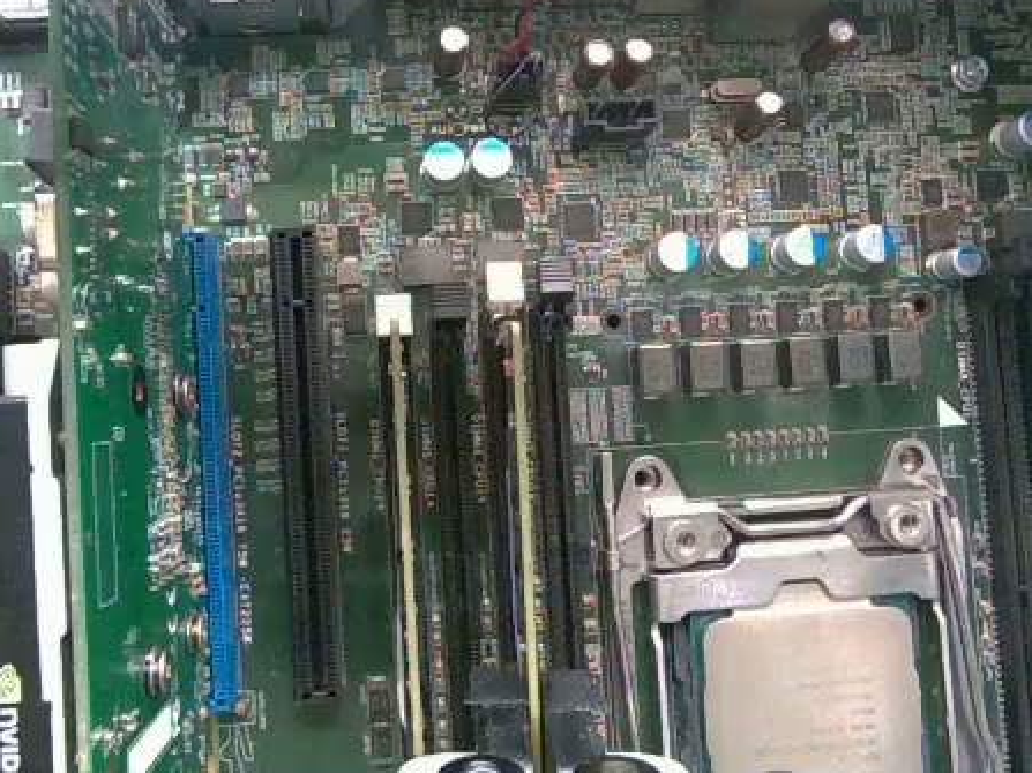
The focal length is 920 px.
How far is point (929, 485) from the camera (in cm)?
19.0
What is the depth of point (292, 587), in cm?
17.7
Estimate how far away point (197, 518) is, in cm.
16.4
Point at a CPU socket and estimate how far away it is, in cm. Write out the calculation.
Position in the image: (813, 651)
Opposite edges: (607, 656), (972, 639)
Size in pixels = sqrt((972 - 607)**2 + (656 - 639)**2) = 365 px
Real size ~ 7.6 cm
Depth = focal length * real size / size in pixels = 920 * 7.6 / 365 = 19.2 cm
